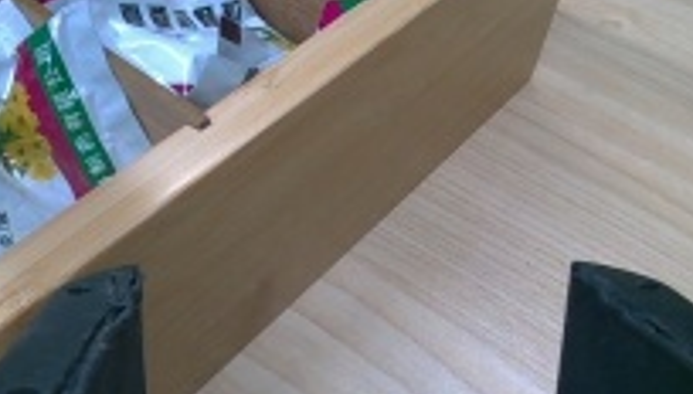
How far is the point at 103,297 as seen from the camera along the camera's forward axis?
86 millimetres

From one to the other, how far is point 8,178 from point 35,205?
0.034ft

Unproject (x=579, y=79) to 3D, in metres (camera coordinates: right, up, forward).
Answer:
(0.084, 0.042, 0.280)

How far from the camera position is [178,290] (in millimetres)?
151

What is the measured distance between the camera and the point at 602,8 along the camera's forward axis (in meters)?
0.31

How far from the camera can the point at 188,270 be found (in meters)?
0.15

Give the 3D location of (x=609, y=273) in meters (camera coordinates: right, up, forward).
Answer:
(0.033, -0.010, 0.096)

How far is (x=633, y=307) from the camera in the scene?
8.6cm

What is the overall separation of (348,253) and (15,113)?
0.10 metres

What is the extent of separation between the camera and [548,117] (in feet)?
0.87

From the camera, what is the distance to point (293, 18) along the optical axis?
21.4cm

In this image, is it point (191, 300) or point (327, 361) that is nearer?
point (191, 300)

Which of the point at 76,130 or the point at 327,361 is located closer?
the point at 76,130

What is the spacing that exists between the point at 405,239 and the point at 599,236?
0.06 metres

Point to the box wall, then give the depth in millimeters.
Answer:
[287,195], 168 millimeters

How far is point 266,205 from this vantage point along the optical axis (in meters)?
0.16

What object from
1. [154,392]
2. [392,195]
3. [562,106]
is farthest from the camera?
[562,106]

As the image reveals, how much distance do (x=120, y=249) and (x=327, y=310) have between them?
88 mm
